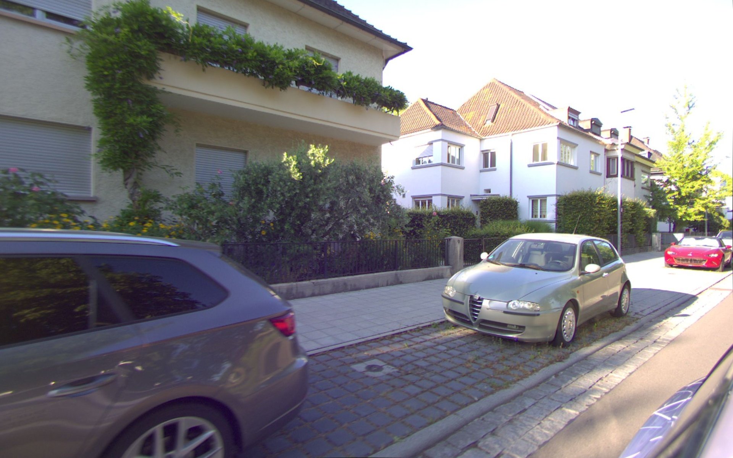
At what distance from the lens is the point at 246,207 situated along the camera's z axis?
7.34 meters

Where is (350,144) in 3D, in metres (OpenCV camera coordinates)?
(-0.35, -2.38, 11.73)

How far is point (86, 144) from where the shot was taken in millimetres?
7515

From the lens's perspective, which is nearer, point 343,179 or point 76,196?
point 76,196

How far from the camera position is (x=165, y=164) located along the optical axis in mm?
8452

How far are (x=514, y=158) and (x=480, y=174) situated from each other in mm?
2378

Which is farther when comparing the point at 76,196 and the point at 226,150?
the point at 226,150

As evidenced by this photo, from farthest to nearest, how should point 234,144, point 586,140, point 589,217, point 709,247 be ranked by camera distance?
1. point 586,140
2. point 589,217
3. point 709,247
4. point 234,144

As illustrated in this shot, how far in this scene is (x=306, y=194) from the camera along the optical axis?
7772mm

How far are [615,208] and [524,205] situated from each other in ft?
14.8

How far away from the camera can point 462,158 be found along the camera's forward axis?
23.5 metres

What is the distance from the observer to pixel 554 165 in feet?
68.9

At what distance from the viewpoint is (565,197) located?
18.1 metres

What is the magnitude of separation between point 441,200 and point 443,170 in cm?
167

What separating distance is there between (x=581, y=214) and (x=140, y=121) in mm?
17699

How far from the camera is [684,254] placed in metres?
14.0

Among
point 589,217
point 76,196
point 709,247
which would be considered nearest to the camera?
point 76,196

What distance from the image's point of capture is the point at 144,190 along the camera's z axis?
742 centimetres

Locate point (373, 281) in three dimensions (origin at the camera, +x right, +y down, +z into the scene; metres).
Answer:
(0.26, 1.22, 8.48)

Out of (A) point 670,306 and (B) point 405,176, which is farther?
(B) point 405,176

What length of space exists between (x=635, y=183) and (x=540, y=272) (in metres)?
28.5

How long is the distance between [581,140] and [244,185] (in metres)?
22.4

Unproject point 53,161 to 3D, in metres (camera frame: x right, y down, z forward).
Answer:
(-5.84, -1.15, 7.18)
